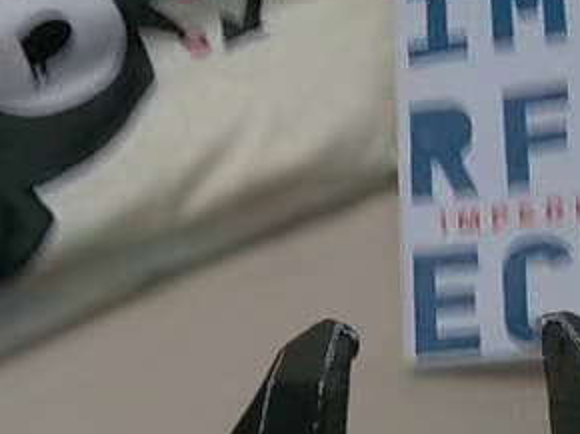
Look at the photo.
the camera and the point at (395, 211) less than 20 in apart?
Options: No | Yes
Yes
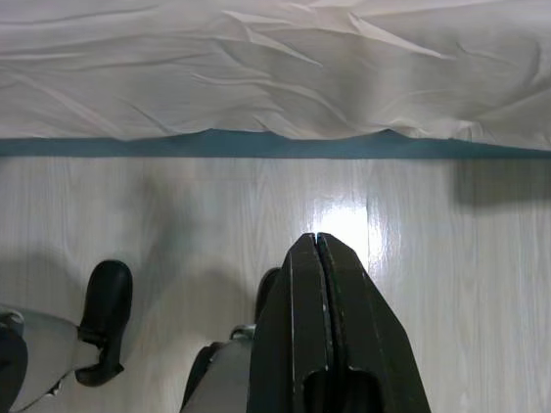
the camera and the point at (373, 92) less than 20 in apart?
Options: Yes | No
Yes
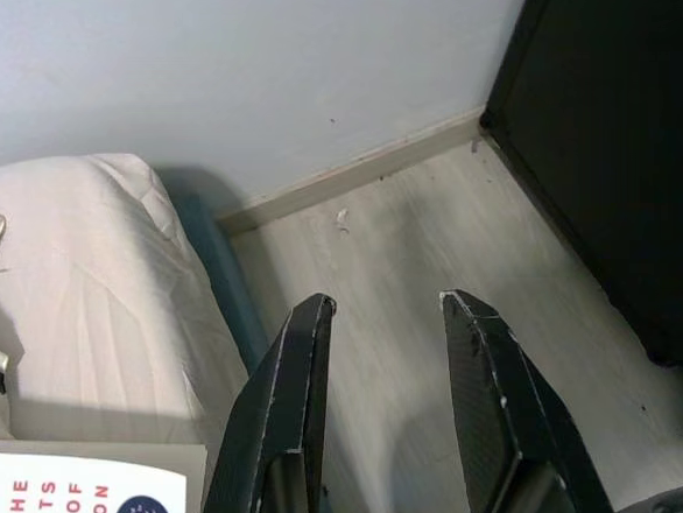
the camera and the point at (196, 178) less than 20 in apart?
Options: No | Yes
No
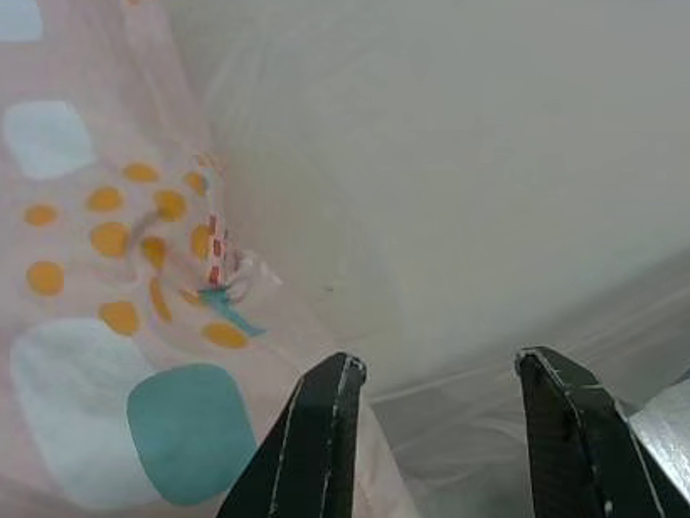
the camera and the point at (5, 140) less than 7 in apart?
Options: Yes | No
No
